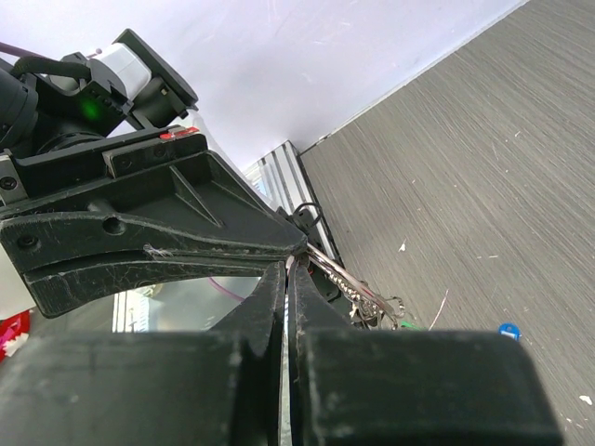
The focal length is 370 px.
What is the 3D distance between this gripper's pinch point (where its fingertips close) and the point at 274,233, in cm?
2.0

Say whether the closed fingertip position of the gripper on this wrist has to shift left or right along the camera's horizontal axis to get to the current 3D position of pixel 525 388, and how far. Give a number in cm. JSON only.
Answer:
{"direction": "right", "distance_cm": 2.2}

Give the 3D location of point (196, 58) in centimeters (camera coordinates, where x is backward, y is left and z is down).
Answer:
(-66.5, 17.6, -31.0)

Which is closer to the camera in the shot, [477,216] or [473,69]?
[477,216]

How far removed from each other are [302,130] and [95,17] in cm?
44.1

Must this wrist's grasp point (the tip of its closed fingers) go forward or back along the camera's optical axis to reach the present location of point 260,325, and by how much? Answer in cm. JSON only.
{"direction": "back", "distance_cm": 6.6}

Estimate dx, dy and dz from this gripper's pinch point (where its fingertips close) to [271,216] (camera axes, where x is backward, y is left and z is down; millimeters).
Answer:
(-23, 8, -23)

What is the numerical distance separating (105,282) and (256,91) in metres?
0.649

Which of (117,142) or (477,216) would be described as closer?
(117,142)

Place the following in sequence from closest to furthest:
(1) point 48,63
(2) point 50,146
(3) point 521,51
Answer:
(2) point 50,146 → (1) point 48,63 → (3) point 521,51

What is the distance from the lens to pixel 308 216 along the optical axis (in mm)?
699

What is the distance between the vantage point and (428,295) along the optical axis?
1.708ft

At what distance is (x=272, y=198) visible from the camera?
0.785 metres

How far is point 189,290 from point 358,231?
40.1cm

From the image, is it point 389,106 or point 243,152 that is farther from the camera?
point 243,152

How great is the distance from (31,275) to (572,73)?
716 millimetres

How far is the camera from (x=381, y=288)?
0.564 meters

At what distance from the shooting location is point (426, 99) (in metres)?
0.685

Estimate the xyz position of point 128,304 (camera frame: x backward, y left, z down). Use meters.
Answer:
(-0.896, 0.404, 0.190)

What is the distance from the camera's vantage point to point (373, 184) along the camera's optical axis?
66.4 centimetres

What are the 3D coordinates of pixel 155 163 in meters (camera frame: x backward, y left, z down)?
(-0.178, 0.067, -0.031)

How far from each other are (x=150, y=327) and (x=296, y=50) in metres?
0.663

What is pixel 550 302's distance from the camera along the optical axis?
437mm

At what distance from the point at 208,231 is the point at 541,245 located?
47.6 cm

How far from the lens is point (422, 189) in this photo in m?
0.604

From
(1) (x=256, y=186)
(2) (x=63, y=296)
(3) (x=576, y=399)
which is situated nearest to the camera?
(2) (x=63, y=296)

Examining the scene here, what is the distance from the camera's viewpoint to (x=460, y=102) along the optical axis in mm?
640
